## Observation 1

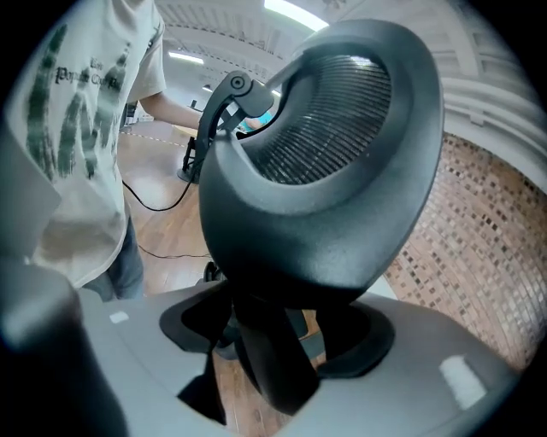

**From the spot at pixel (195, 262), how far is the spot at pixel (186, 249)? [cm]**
14.8

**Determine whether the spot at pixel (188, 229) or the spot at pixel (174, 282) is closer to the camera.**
spot at pixel (174, 282)

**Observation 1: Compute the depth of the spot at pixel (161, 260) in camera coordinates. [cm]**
82.3

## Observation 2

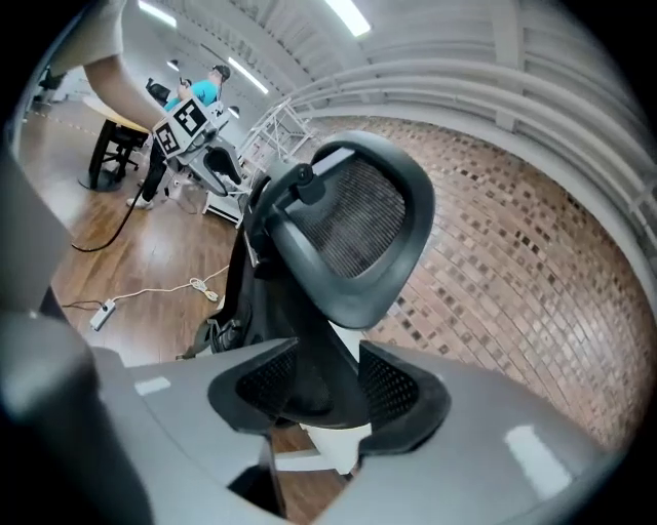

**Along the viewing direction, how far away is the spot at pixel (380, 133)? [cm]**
122.4

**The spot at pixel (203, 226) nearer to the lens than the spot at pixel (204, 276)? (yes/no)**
no

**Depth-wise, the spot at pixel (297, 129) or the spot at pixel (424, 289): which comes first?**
spot at pixel (424, 289)

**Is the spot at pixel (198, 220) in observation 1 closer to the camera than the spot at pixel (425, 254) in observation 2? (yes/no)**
no

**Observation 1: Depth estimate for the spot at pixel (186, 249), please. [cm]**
101.7

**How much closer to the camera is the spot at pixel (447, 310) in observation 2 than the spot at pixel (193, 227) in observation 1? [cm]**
58.0

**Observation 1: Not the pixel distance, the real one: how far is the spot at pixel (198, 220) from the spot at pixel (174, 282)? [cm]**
72.7

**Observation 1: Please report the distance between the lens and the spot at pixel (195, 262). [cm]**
98.8

